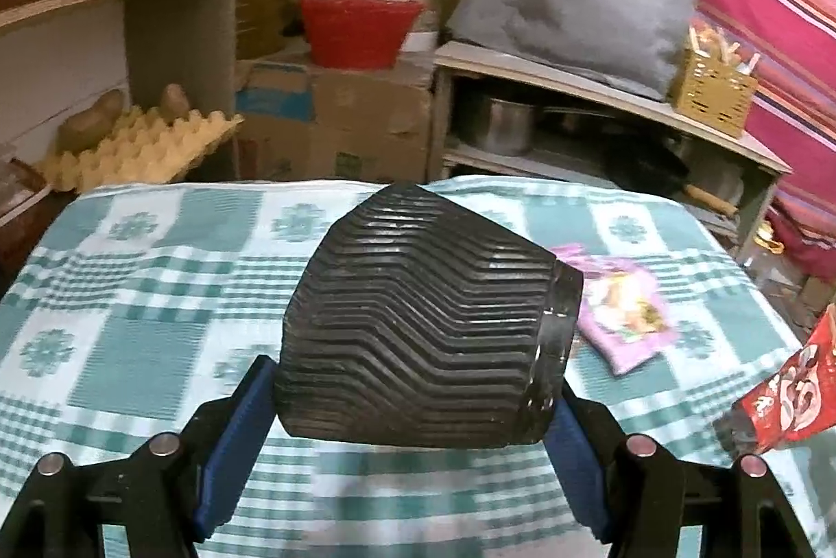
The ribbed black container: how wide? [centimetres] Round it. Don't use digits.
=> Seven centimetres
